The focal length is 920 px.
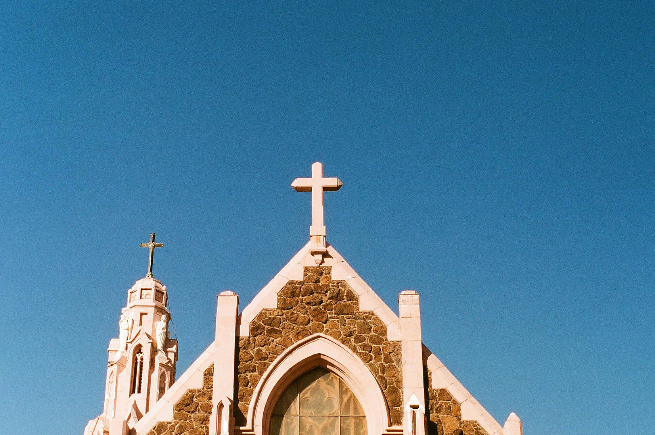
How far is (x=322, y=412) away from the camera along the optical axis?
16316mm

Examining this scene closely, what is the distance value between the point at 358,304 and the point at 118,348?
66.2ft

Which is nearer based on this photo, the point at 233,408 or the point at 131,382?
the point at 233,408

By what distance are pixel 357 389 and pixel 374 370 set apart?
0.45 meters

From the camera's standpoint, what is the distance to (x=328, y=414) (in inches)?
641

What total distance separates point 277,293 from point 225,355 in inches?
61.2

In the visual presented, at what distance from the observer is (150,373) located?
33524mm

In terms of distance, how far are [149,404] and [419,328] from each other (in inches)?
742

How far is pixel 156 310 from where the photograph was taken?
35.1 meters

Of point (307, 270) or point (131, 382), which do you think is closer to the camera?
point (307, 270)

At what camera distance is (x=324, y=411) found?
53.6ft

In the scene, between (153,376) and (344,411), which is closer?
(344,411)

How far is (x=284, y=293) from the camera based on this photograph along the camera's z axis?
56.1 ft

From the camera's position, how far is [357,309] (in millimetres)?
16989

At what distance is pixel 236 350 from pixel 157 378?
17.9m

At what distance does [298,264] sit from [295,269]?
125 millimetres

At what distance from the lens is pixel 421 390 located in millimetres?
16144

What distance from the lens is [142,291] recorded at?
35.2 meters

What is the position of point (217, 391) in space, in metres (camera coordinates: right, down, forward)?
(-1.93, 3.05, 16.06)

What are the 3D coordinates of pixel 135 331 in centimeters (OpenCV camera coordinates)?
(-723, 427, 3431)

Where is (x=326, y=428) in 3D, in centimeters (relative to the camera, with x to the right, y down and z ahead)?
(-2, 373, 1617)
